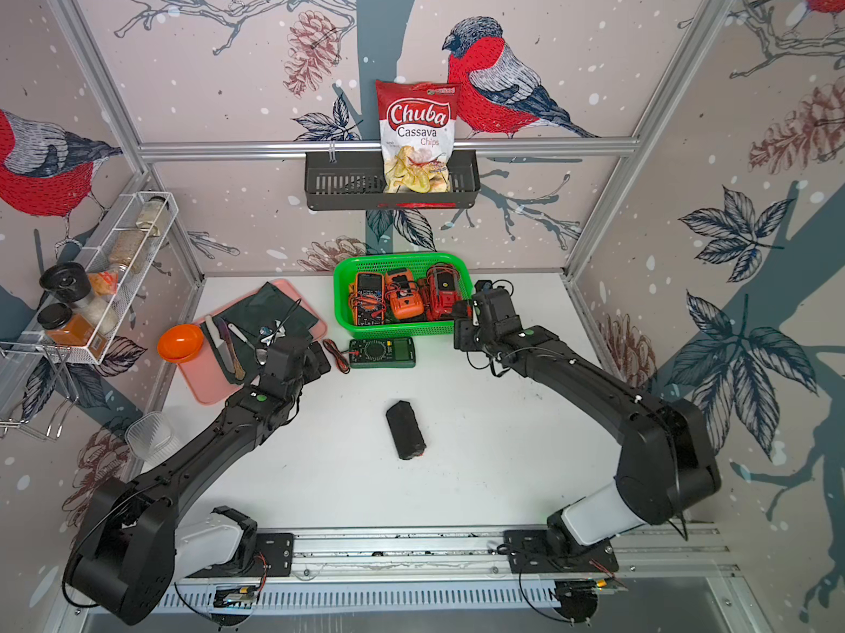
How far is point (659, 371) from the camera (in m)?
0.919
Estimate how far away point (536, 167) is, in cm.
103.7
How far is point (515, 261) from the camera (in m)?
1.254
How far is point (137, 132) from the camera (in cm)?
91.7
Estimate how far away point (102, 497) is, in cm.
42.2
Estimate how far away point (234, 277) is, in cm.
124.6
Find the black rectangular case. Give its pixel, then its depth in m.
(409, 440), 0.870 m
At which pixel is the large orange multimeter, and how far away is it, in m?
(405, 300), 1.045 m
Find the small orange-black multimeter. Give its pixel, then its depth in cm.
(367, 291), 105.9 cm
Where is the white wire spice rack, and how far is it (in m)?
(99, 284), 0.695 m
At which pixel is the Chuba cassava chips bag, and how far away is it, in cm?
(418, 119), 82.8 cm
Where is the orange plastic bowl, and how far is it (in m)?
(181, 342), 1.031 m
